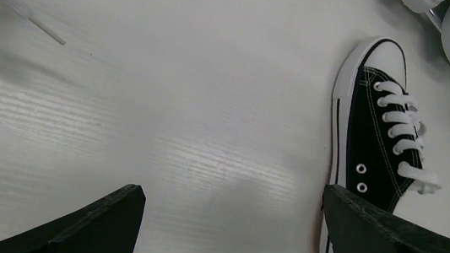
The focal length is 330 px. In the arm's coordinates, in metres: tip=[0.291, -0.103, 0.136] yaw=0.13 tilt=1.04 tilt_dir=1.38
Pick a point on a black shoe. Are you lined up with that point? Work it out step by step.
Black shoe: pixel (378, 142)
Going straight down, the gripper lands at: (161, 186)
Offset right in the picture ≈ 0.184 m
Offset up in the picture ≈ 0.039 m
Picture right, in the arm's axes = (cos(yaw), sin(yaw)) = (cos(0.13), sin(0.13)) = (0.992, 0.130)
Picture up, in the arm's axes = (-sin(yaw), cos(yaw)) = (-0.130, 0.992)
Move = offset right · picture right + offset up · picture up = 0.184 · (0.992, 0.130) + 0.039 · (-0.130, 0.992) = (0.177, 0.063) m
Goal = tip + move = (0.291, -0.103) + (0.177, 0.063) = (0.468, -0.040) m
Distance to move = √(0.177² + 0.063²) = 0.188 m
Lined up (within 0.02 m)? 0.188 ≥ 0.02, so no
